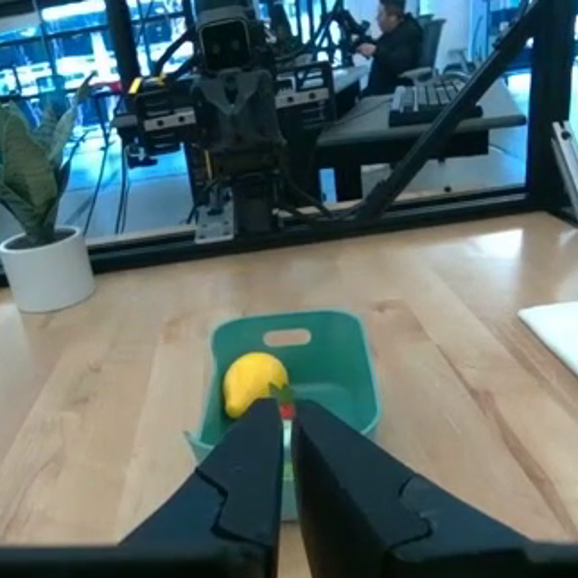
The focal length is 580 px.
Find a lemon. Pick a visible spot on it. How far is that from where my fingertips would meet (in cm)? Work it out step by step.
Where the fingertips would meet: at (290, 430), depth: about 11.0 cm
Lemon: at (257, 370), depth: about 39.2 cm
Ahead = object depth - fingertip depth = 39.2 - 11.0 = 28.2 cm
Right of the fingertips: about 0.4 cm
Down from the fingertips: about 0.9 cm
Distance = sqrt(ahead^2 + right^2 + down^2) = sqrt(28.2^2 + 0.4^2 + 0.9^2) = 28.2 cm
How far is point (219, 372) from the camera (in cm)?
40.9
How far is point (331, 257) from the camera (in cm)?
67.3
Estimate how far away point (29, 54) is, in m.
4.659
